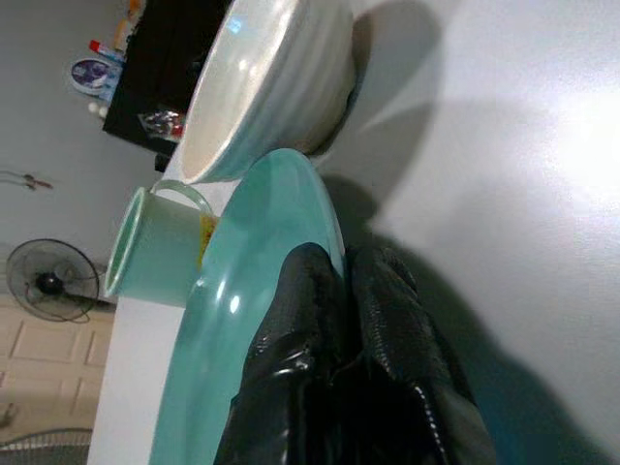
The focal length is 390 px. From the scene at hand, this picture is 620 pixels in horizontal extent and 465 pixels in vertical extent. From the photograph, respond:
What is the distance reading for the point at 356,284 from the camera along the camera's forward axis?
0.08 meters

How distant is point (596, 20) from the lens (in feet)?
0.34

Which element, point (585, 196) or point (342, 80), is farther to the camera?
point (342, 80)

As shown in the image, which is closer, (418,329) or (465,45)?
(418,329)

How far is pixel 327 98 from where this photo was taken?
0.609 feet

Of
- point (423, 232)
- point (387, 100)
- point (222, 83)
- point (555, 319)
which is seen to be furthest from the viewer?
point (222, 83)

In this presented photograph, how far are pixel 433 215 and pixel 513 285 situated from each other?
0.04m

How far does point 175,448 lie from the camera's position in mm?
214

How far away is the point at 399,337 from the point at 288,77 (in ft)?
0.41

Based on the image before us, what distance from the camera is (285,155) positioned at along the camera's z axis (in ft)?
0.56

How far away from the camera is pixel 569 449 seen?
8.3 cm

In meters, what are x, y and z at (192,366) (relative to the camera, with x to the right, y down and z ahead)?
(-0.071, 0.082, 0.237)

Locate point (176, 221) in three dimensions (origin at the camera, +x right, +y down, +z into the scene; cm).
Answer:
(-9.5, -0.7, 28.0)

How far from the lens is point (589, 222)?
0.09m

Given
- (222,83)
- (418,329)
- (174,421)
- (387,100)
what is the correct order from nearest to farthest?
(418,329)
(387,100)
(174,421)
(222,83)

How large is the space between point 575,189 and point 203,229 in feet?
0.80

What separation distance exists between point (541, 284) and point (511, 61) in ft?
0.23

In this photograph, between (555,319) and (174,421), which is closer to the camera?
(555,319)

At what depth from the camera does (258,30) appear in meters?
0.25

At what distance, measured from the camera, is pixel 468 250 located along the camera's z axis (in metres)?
0.12

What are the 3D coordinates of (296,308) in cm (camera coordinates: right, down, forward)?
(-0.2, 1.4, 7.0)

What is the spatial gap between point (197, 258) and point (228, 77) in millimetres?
128
